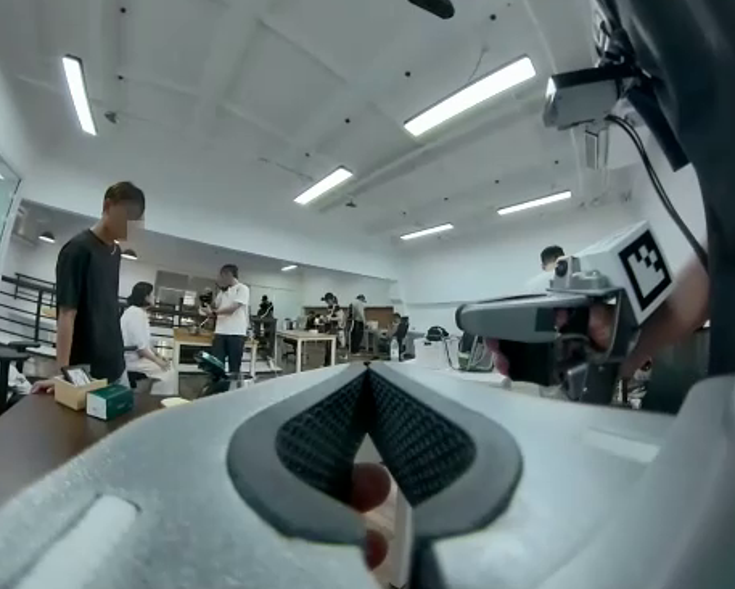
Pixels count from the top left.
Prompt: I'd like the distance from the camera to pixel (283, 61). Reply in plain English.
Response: I'd estimate 1.88 m.

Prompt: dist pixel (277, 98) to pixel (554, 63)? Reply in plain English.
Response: Close to 3.15 m.

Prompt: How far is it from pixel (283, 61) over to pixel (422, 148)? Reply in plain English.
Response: Estimated: 2.19 m.

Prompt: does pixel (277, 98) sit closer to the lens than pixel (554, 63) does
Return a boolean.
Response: False

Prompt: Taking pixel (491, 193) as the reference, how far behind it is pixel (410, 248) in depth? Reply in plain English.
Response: The gap is 2.46 m.

